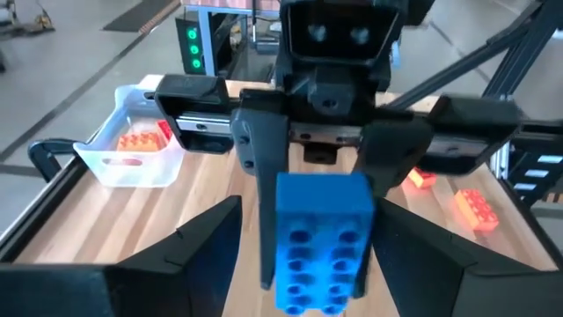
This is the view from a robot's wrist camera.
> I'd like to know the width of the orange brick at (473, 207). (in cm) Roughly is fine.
The orange brick at (473, 207): about 4cm.
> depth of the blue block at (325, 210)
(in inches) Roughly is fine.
About 3in from the camera.
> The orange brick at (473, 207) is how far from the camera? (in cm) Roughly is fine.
Roughly 44cm.
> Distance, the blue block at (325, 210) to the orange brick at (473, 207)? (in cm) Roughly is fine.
About 45cm, straight-line.
